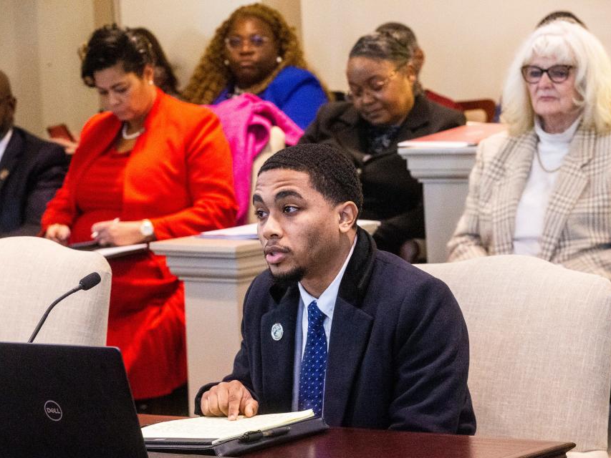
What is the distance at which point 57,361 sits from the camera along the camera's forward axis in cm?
276

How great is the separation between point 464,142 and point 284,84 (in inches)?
101

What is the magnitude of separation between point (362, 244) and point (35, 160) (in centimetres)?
488

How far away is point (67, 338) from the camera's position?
13.6 ft

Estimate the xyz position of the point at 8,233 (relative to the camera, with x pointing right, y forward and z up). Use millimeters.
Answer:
(-1182, 8088, -19)

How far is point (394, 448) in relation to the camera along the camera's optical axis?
284 centimetres

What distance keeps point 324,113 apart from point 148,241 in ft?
4.01

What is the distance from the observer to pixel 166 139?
700 centimetres

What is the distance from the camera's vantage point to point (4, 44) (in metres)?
11.6

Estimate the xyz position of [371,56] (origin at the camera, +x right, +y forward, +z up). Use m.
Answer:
(0.24, 7.35, 0.63)

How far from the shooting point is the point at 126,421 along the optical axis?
2678 millimetres

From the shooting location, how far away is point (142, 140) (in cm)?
709

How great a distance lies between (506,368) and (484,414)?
0.10 meters

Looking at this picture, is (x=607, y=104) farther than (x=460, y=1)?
No

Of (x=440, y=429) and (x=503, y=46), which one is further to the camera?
(x=503, y=46)

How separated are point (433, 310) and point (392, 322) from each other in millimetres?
76

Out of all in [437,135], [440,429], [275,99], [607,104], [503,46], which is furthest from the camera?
[503,46]

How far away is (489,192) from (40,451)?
3.37 meters

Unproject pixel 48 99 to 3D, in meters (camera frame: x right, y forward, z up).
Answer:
(-1.50, 11.80, 0.75)

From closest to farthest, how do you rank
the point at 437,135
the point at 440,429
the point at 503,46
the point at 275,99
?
the point at 440,429 < the point at 437,135 < the point at 275,99 < the point at 503,46

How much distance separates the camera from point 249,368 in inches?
149

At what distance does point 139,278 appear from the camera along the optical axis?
673 cm

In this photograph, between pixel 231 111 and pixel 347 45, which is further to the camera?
pixel 347 45
